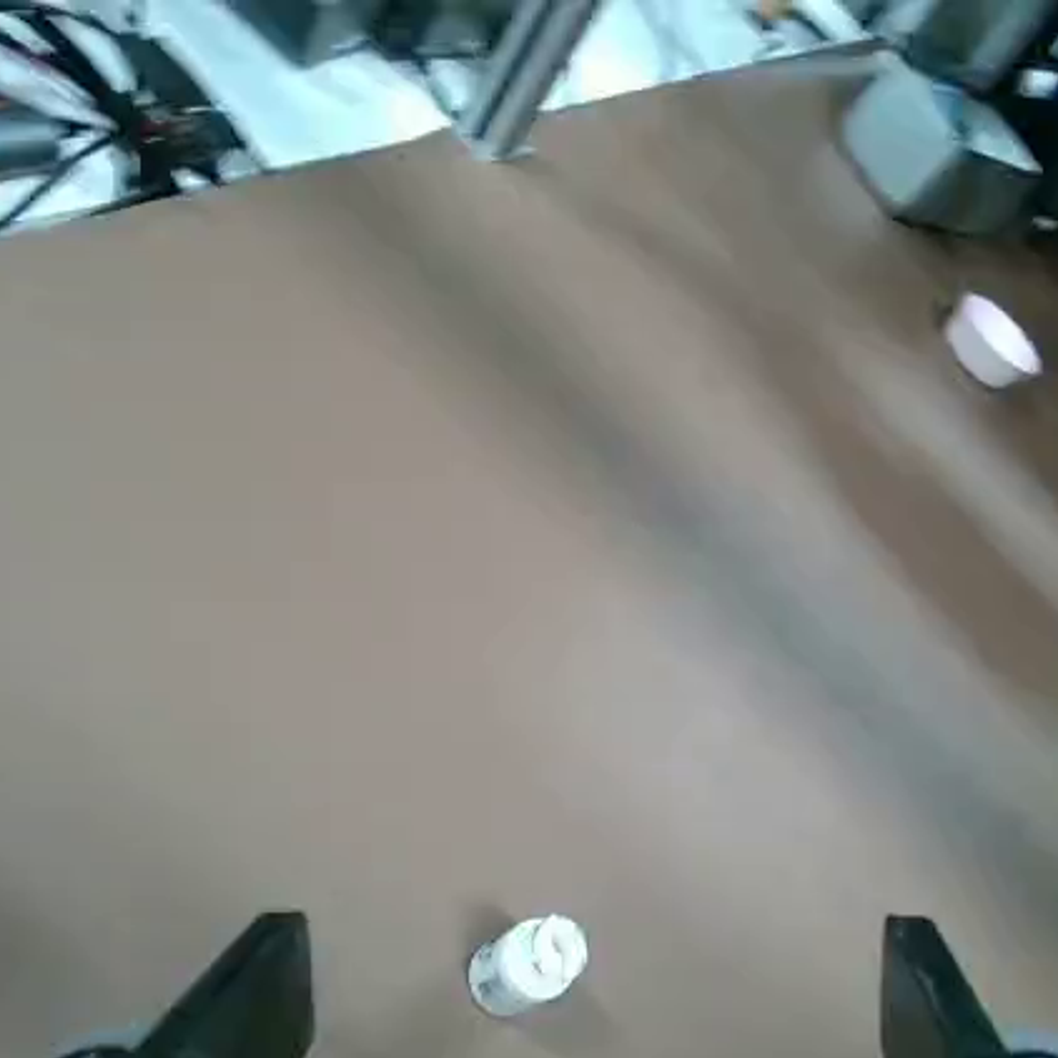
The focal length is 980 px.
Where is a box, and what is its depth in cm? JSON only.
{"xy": [936, 156], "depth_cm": 117.8}
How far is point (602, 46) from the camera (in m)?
0.970
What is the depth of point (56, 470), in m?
0.441
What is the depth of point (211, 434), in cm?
49.7
